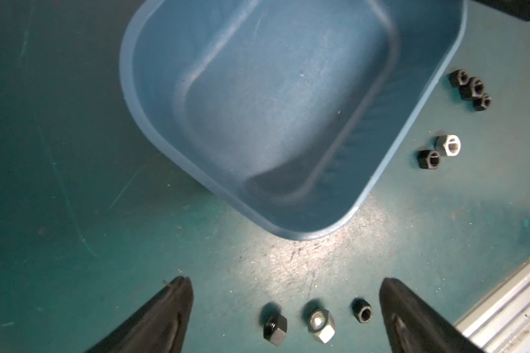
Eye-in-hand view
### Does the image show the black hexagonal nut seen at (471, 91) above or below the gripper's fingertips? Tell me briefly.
The black hexagonal nut seen at (471, 91) appears above the gripper's fingertips in the image.

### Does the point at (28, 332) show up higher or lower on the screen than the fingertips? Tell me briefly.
The point at (28, 332) is lower in the camera image.

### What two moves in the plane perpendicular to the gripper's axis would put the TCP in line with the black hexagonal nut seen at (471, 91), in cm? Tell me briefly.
Go 22.2 cm to the right and 6.3 cm up.

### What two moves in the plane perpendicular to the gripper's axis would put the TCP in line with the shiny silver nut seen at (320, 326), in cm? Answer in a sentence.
Lining up the fingers on the shiny silver nut seen at (320, 326) means moving them 3.4 cm to the right and 12.7 cm down.

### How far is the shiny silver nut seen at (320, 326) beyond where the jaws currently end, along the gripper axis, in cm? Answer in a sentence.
The along-axis distance from the fingertips to the shiny silver nut seen at (320, 326) works out to 5.3 cm.

